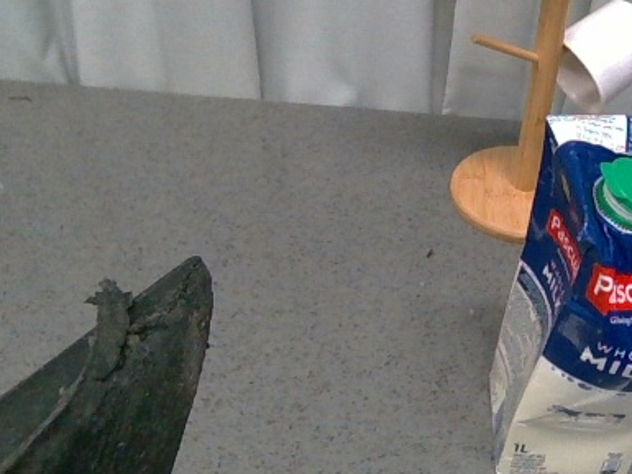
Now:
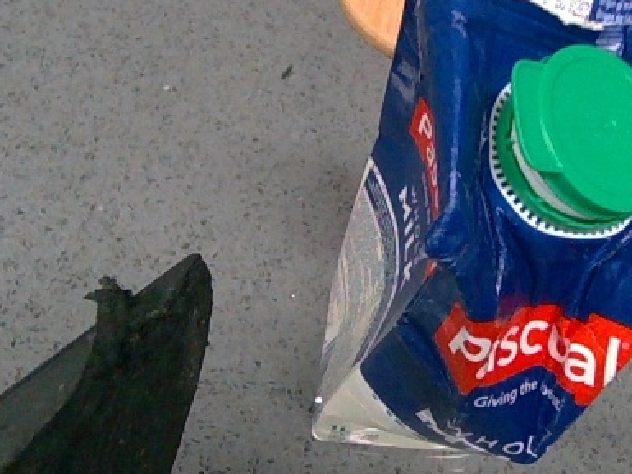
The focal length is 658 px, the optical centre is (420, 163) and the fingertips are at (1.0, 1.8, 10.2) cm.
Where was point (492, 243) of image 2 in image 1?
[605, 238]
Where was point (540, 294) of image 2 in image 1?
[630, 267]
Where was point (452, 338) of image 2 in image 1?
[595, 285]
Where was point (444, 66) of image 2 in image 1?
[572, 177]
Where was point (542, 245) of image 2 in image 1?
[626, 239]
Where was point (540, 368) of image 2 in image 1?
out of view
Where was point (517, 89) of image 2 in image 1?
[603, 171]
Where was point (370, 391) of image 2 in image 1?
[549, 365]
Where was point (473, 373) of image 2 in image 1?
[607, 299]
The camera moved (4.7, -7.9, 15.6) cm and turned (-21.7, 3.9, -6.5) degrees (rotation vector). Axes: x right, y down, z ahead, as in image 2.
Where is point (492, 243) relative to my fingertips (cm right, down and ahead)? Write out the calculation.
Match in image 1: (605, 238)
Lens distortion: small
Without the rotation = (605, 238) rotated by (21.7, -3.9, 6.5) degrees = (566, 4)
Shift in y = 4 - 243 = -239 px
Pixels from centre = 4 - 163 = -159 px
Depth = (focal length · move down - pixels from centre · move ahead) / shift = (658 · (-7.9) - (-159) · 15.6) / (-239) = (-5198.2 - (-2480.4)) / (-239) = -2717.8 / (-239) = 11.4 cm
Right of the camera = (x - centre x) · depth / focal length = (492 - 420) · 11.4 / 658 = 1.2 cm
Down from the camera = (y - centre y) · depth / focal length = (243 - 163) · 11.4 / 658 = 1.4 cm
From the fingertips = (right, down, depth) - fingertips = (1.2, 1.4, 11.4) - (1.0, 1.8, 10.2) = (0.2, -0.4, 1.2) cm
Between the fingers? maybe
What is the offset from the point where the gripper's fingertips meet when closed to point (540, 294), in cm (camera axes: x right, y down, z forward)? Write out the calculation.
Match in image 1: (630, 267)
Lens distortion: small
Without the rotation = (630, 267) rotated by (21.7, -3.9, 6.5) degrees = (584, 36)
Shift in y = 36 - 294 = -258 px
Pixels from centre = 36 - 163 = -127 px
Depth = (focal length · move down - pixels from centre · move ahead) / shift = (658 · (-7.9) - (-127) · 15.6) / (-258) = (-5198.2 - (-1981.2)) / (-258) = -3217 / (-258) = 12.5 cm
Right of the camera = (x - centre x) · depth / focal length = (540 - 420) · 12.5 / 658 = 2.3 cm
Down from the camera = (y - centre y) · depth / focal length = (294 - 163) · 12.5 / 658 = 2.5 cm
From the fingertips = (right, down, depth) - fingertips = (2.3, 2.5, 12.5) - (1.0, 1.8, 10.2) = (1.3, 0.7, 2.3) cm
Between the fingers? no
